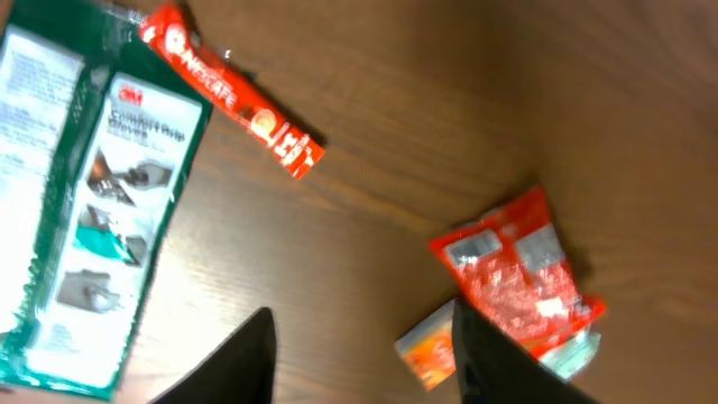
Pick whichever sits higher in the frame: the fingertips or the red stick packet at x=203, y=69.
The red stick packet at x=203, y=69.
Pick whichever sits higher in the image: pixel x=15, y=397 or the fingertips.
The fingertips.
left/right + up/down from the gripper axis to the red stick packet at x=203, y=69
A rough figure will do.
Left: 11 centimetres / up: 5 centimetres.
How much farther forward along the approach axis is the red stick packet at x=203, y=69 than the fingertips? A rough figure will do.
21 centimetres.
